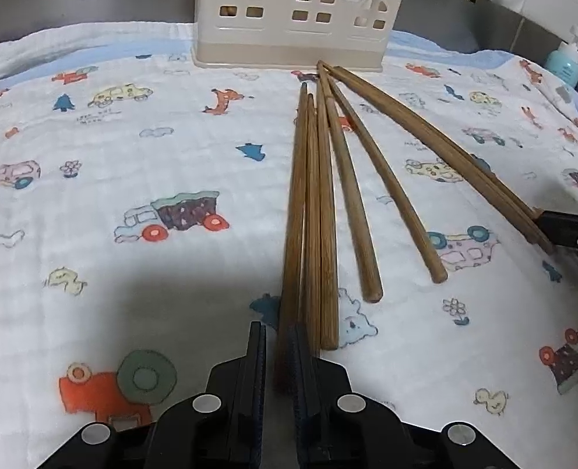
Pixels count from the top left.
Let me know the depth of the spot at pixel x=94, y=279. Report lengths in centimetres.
13.6 cm
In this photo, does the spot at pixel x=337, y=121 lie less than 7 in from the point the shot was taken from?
No
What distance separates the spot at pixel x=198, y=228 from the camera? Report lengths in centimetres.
16.4 cm
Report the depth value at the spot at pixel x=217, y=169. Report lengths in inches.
7.6 in
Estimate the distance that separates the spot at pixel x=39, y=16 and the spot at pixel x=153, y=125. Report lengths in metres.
0.228 m
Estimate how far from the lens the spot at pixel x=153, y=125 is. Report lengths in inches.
8.5 in
